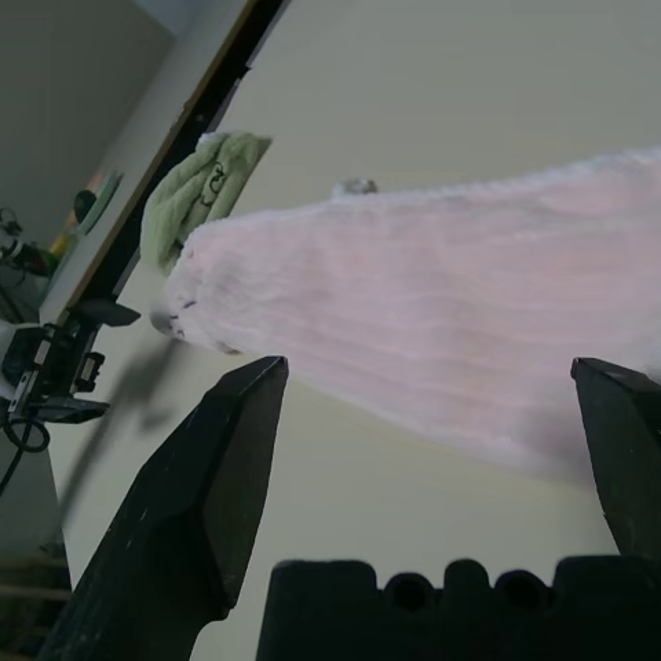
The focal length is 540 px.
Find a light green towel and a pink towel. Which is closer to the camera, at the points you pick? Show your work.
Light green towel: pixel (200, 192), depth ≈ 56.0 cm
Pink towel: pixel (441, 309), depth ≈ 24.4 cm
Comparison: 24.4 < 56.0
Closer to the camera: pink towel
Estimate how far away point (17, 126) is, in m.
1.72
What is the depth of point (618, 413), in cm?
10.1
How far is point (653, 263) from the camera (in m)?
0.18
